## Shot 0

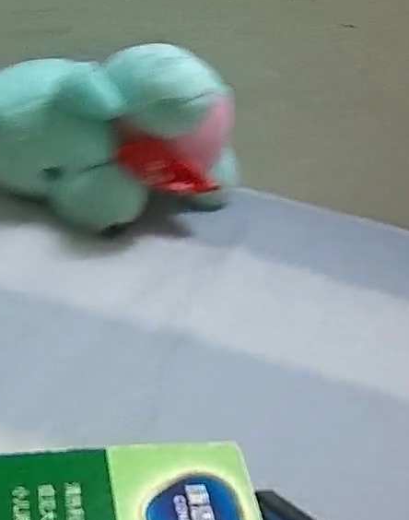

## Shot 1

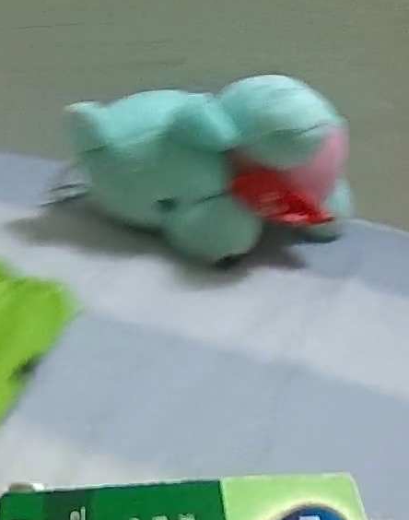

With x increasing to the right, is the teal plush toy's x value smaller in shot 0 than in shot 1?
yes
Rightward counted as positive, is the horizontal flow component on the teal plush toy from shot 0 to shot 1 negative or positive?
positive
